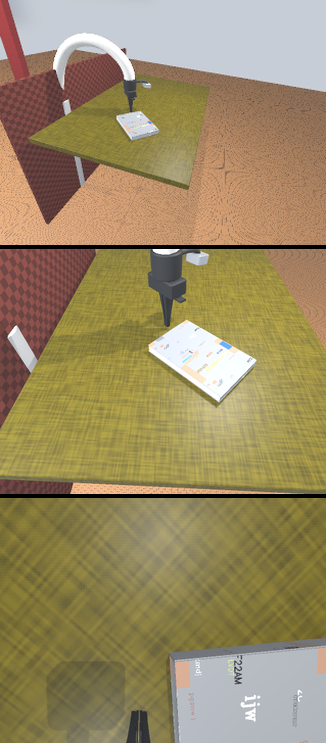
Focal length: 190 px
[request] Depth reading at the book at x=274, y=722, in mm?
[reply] I'd say 165 mm.
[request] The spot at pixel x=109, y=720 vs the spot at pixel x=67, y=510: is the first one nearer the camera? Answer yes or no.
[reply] No.
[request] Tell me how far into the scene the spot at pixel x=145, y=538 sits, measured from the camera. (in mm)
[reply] Estimated at 154 mm.
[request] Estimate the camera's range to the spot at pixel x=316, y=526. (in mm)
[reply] Close to 176 mm.
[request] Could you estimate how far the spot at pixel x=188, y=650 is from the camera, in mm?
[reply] It's roughly 170 mm from the lens.
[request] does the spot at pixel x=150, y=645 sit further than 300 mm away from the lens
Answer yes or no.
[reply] No.
